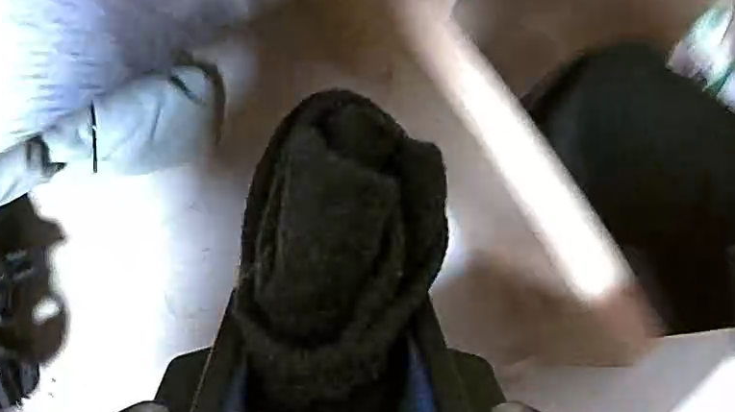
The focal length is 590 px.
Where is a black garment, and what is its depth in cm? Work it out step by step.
Position in the image: (342, 242)
Opposite edges: (237, 278), (413, 314)
Size in the image = √((413 − 237)² + (314 − 278)²) = 180 px
Physical size ≈ 3.3 cm
Distance from the camera = focal length × physical size ÷ size in the image = 590 × 3.3 ÷ 180 = 10.8 cm
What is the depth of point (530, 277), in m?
0.251
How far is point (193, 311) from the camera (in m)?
0.278
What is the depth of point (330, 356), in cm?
9.6
